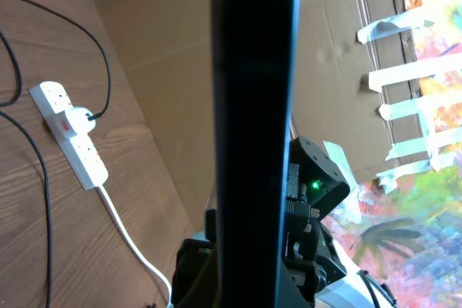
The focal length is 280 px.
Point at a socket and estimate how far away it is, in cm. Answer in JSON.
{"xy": [48, 93], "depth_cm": 48.3}
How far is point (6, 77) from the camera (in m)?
0.440
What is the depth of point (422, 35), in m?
0.838
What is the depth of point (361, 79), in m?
0.873
